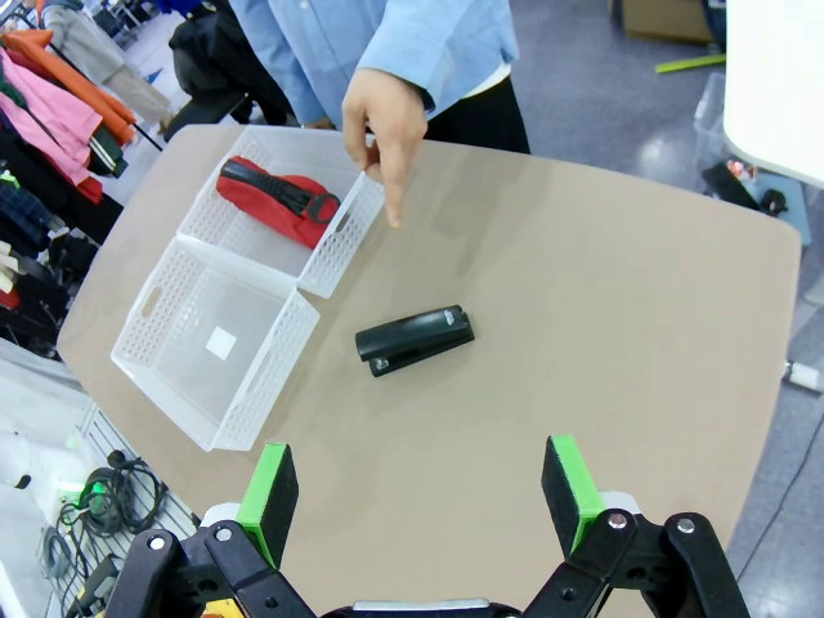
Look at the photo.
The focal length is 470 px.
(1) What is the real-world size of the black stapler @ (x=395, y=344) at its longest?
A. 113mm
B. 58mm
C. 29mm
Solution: A.
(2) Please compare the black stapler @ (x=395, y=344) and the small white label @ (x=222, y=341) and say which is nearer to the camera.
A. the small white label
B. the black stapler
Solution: B.
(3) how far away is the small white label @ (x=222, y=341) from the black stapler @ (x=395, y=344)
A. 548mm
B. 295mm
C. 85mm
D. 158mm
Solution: B.
